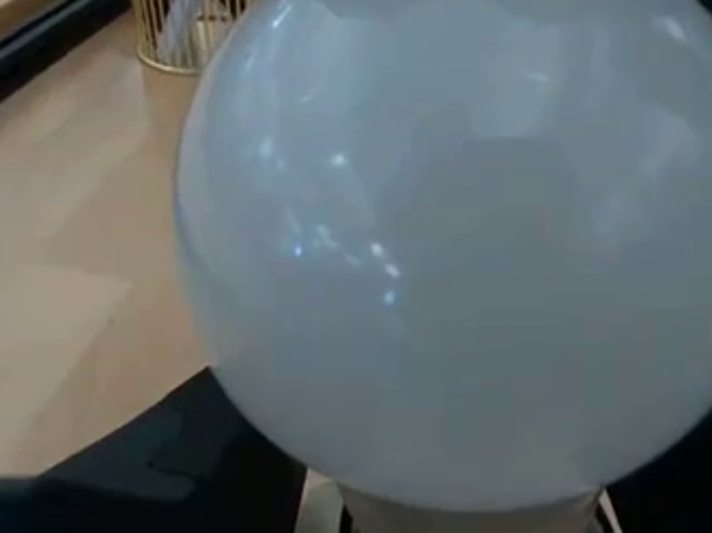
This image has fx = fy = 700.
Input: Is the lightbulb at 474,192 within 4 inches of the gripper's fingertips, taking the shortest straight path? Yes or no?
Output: yes
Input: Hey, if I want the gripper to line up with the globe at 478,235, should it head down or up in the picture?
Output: up
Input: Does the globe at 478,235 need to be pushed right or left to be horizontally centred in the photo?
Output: left
